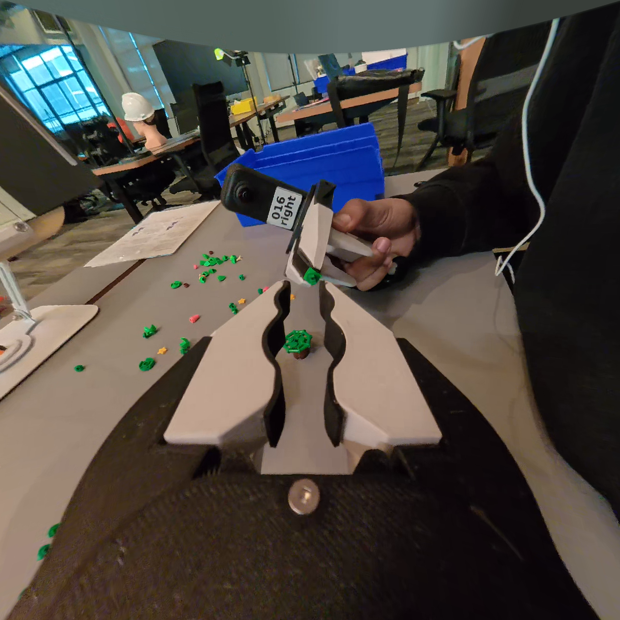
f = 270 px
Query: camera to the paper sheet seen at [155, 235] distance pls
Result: 24.2 in
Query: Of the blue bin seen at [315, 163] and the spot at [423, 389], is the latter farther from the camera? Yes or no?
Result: No
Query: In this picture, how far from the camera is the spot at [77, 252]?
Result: 111.3 in
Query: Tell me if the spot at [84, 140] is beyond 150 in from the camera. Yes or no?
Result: No
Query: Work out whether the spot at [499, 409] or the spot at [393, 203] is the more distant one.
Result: The spot at [393, 203]
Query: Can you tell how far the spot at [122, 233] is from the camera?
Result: 118.0 in
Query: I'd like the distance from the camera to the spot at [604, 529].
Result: 5.4 in
